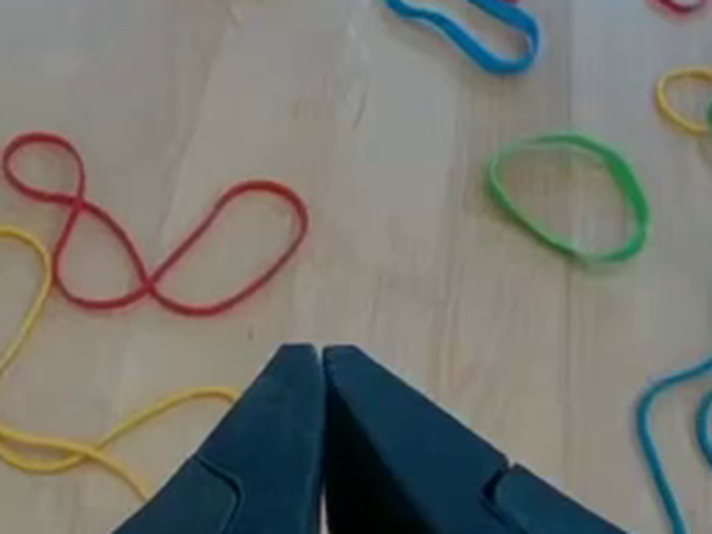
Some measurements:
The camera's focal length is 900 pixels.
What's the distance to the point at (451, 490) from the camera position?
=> 72 mm or so.
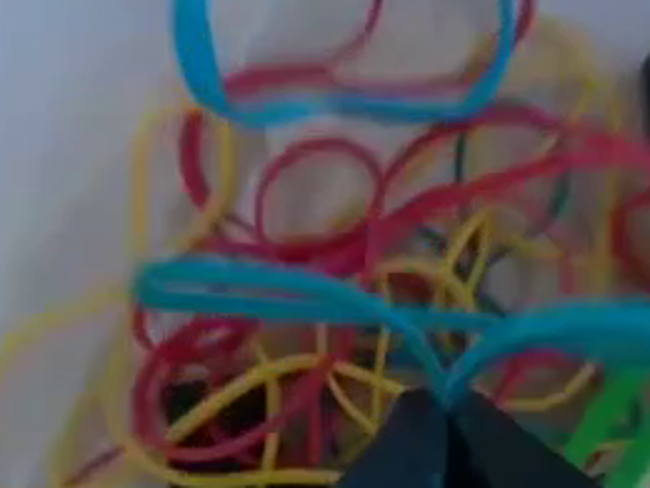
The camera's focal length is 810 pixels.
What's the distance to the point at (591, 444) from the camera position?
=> 156 mm or so.
